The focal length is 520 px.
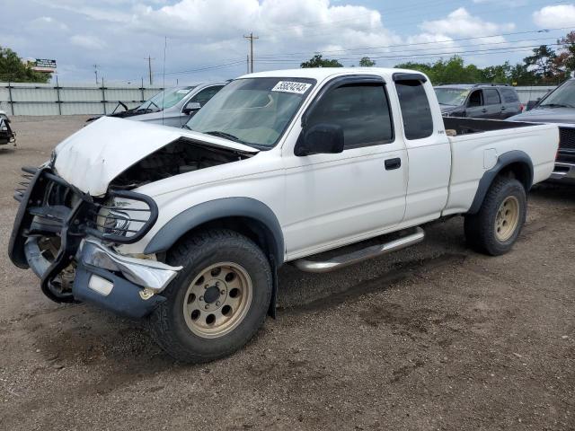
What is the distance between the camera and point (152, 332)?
10.8 feet

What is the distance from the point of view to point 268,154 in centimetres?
368

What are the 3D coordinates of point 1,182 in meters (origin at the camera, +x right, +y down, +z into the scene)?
(-5.29, -0.61, 9.65)

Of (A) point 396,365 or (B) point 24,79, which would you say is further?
(B) point 24,79

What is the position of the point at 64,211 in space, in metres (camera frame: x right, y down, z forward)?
(-1.56, -0.03, 3.64)

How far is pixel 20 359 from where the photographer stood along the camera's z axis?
3.58 metres

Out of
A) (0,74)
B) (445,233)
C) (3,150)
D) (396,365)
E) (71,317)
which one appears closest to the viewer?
(396,365)

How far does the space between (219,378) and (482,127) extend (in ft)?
16.0

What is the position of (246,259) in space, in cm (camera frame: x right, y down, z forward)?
(-28, 29, 351)

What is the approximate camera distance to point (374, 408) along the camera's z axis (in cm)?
306

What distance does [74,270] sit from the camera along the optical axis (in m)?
3.62

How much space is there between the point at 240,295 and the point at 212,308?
0.74 feet

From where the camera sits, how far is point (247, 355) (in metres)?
3.66

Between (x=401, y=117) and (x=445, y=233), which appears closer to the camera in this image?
(x=401, y=117)

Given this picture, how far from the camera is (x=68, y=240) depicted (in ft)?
10.8

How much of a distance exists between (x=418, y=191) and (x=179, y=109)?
316 inches

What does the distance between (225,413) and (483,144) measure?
3.67 meters

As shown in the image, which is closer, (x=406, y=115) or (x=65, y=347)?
(x=65, y=347)

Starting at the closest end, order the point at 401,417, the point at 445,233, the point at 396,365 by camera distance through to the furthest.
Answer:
the point at 401,417 → the point at 396,365 → the point at 445,233

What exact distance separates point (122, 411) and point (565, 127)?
779 centimetres

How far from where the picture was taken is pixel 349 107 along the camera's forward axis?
168 inches

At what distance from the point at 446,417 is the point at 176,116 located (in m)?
9.06

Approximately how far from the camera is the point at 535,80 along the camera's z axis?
184ft
